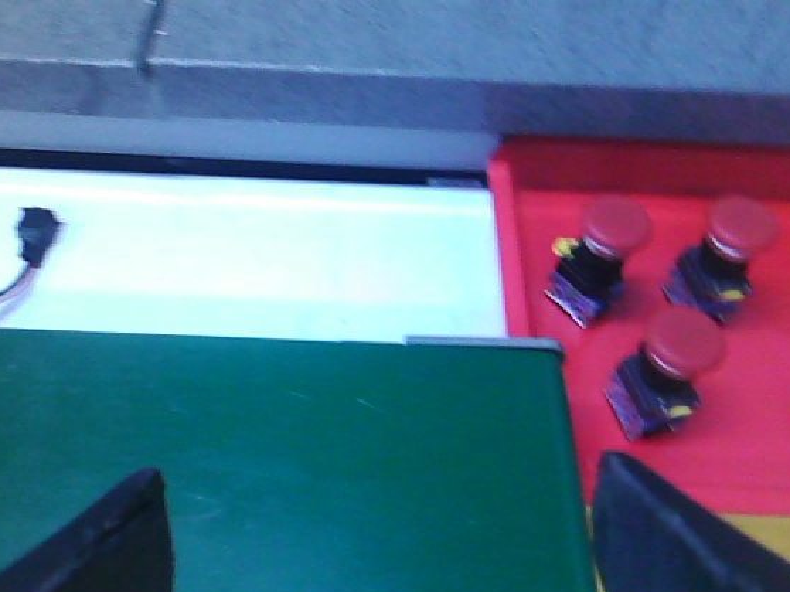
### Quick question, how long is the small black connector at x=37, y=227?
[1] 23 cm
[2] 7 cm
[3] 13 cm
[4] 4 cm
[4]

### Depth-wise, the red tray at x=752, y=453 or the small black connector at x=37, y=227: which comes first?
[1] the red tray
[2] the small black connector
[1]

